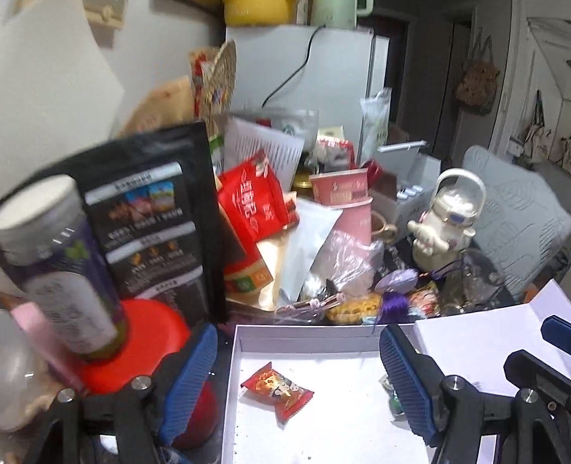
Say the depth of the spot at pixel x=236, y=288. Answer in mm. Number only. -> 309
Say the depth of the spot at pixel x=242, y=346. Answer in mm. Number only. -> 325
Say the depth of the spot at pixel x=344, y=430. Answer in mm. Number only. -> 248
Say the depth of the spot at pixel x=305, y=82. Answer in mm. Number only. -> 788
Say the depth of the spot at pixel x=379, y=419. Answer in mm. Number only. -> 257
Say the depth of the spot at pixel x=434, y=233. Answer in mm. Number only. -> 424
